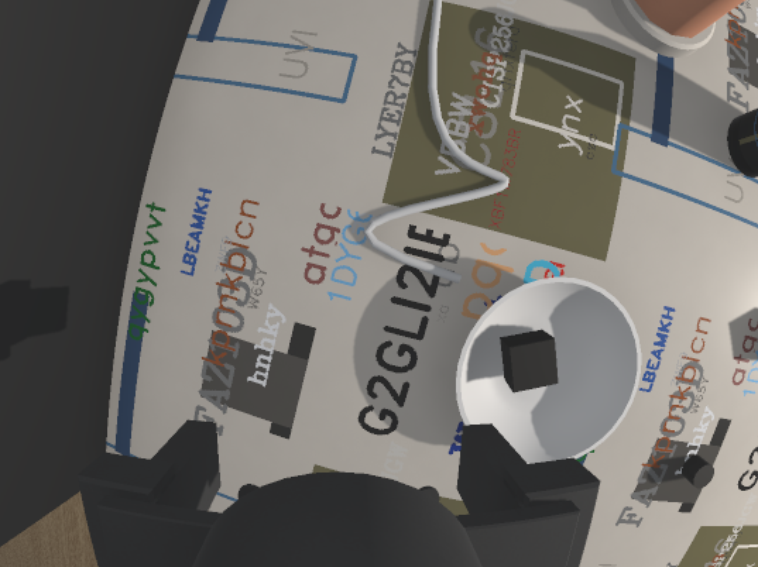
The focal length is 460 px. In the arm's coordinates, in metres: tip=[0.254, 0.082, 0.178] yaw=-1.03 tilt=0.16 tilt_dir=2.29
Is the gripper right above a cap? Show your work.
Cap: pixel (698, 471)
Spot straight below the gripper: (377, 349)
Gap right in the picture ≈ 0.250 m
Gap up in the picture ≈ -0.094 m
Picture right, in the arm's axes = (cos(yaw), sin(yaw)) = (cos(-1.03), sin(-1.03)) = (0.515, -0.857)
Picture up, in the arm's axes = (-sin(yaw), cos(yaw)) = (0.857, 0.515)
Move = gap right · picture right + gap up · picture up = 0.250 · (0.515, -0.857) + (-0.094) · (0.857, 0.515) = (0.048, -0.263) m
Goal = tip + move = (0.254, 0.082) + (0.048, -0.263) = (0.302, -0.181) m
Length of the move = √(0.048² + (-0.263)²) = 0.267 m
Lined up (within 0.02 m)? 0.267 ≥ 0.02, so no
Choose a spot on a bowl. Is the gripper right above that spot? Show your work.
Bowl: pixel (583, 370)
Spot straight below the gripper: (377, 349)
Gap right in the picture ≈ 0.141 m
Gap up in the picture ≈ -0.012 m
Picture right, in the arm's axes = (cos(yaw), sin(yaw)) = (cos(-1.03), sin(-1.03)) = (0.515, -0.857)
Picture up, in the arm's axes = (-sin(yaw), cos(yaw)) = (0.857, 0.515)
Move = gap right · picture right + gap up · picture up = 0.141 · (0.515, -0.857) + (-0.012) · (0.857, 0.515) = (0.062, -0.127) m
Goal = tip + move = (0.254, 0.082) + (0.062, -0.127) = (0.316, -0.045) m
Length of the move = √(0.062² + (-0.127)²) = 0.141 m
Lined up (within 0.02 m)? 0.141 ≥ 0.02, so no
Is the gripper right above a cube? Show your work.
Cube: pixel (530, 360)
Spot straight below the gripper: (377, 349)
Gap right in the picture ≈ 0.093 m
Gap up in the picture ≈ 0.004 m
Picture right, in the arm's axes = (cos(yaw), sin(yaw)) = (cos(-1.03), sin(-1.03)) = (0.515, -0.857)
Picture up, in the arm's axes = (-sin(yaw), cos(yaw)) = (0.857, 0.515)
Move = gap right · picture right + gap up · picture up = 0.093 · (0.515, -0.857) + 0.004 · (0.857, 0.515) = (0.051, -0.078) m
Goal = tip + move = (0.254, 0.082) + (0.051, -0.078) = (0.305, 0.004) m
Length of the move = √(0.051² + (-0.078)²) = 0.093 m
Lined up (within 0.02 m)? 0.093 ≥ 0.02, so no
